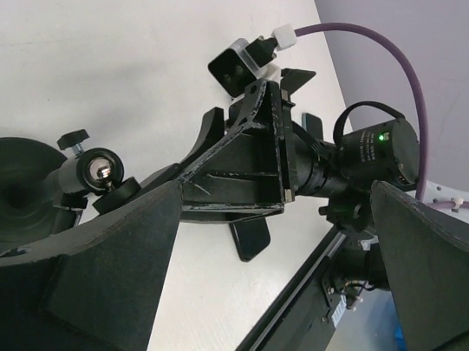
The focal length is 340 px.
Query: In the left-right direction, how far is the phone near 251,234 from the fingers?
A: left by 4.1cm
B: right by 4.1cm
Result: A
Query: I need the approach-axis distance from the fingertips to the phone near 251,234.
A: 7.9cm
B: 27.3cm
C: 14.7cm
Result: C
